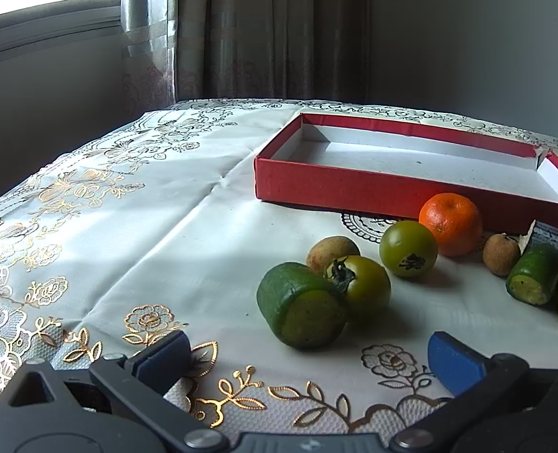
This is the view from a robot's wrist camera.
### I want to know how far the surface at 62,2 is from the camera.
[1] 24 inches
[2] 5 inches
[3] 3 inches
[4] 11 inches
1

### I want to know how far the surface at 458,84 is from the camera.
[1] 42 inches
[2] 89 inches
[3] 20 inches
1

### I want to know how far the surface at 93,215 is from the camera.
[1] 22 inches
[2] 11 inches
2

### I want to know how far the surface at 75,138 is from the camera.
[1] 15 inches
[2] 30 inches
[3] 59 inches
2

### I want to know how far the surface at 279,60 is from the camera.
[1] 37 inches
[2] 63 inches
1

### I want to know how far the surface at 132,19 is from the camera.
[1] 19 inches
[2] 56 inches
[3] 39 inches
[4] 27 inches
4

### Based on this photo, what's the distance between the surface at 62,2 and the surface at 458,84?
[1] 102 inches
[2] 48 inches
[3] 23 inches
2

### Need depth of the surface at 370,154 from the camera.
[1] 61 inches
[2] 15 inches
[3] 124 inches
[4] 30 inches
2

